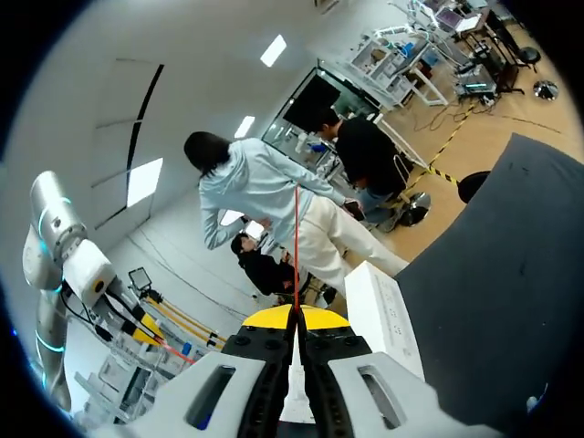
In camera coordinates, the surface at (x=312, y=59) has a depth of 401 centimeters.
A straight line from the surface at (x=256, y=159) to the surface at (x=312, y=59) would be 550 centimeters long.
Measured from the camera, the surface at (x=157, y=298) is 146 centimeters away.
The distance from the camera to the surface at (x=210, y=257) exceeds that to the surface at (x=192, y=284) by 56 centimeters.
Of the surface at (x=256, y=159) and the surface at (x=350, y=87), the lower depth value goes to the surface at (x=256, y=159).
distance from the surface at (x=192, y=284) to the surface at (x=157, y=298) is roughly 88 centimeters
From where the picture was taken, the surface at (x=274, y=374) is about 5 centimeters away.
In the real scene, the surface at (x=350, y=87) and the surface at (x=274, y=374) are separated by 591 centimeters, point to point.
